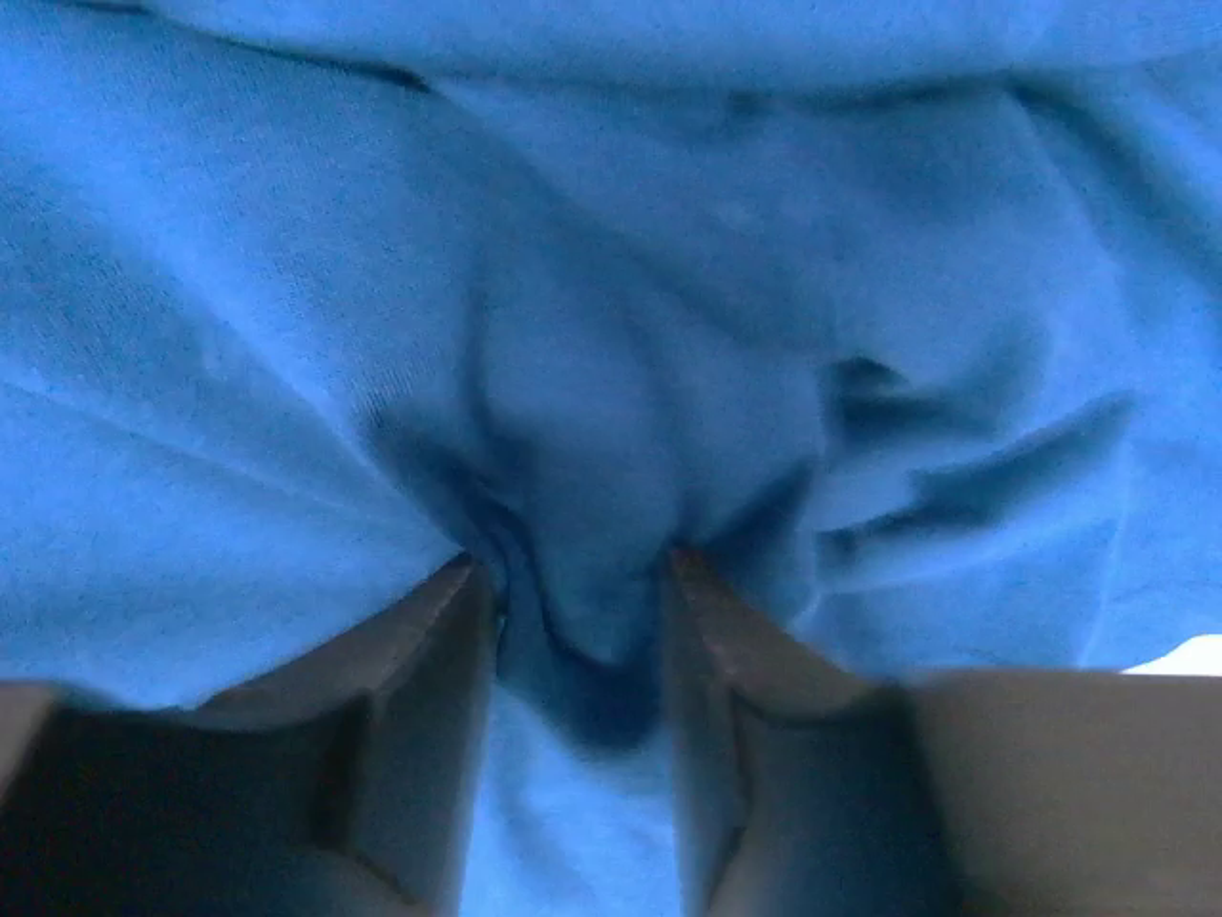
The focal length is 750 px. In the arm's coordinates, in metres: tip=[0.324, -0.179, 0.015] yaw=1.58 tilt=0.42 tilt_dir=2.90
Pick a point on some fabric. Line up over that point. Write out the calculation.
Fabric: at (825, 295)
Where the gripper would land: (575, 555)
Gap right in the picture: about 0.040 m
Gap up in the picture: about 0.054 m
Picture right, in the arm's axes = (cos(yaw), sin(yaw)) = (cos(1.58), sin(1.58)) = (-0.009, 1.000)
Picture up, in the arm's axes = (-sin(yaw), cos(yaw)) = (-1.000, -0.009)
Move = gap right * picture right + gap up * picture up = 0.040 * (-0.009, 1.000) + 0.054 * (-1.000, -0.009) = (-0.054, 0.040) m
New position = tip + move = (0.324, -0.179) + (-0.054, 0.040) = (0.270, -0.139) m
Length of the move = sqrt((-0.054)^2 + 0.040^2) = 0.067 m
Lined up before the move (within 0.02 m)? 0.067 >= 0.02, so no
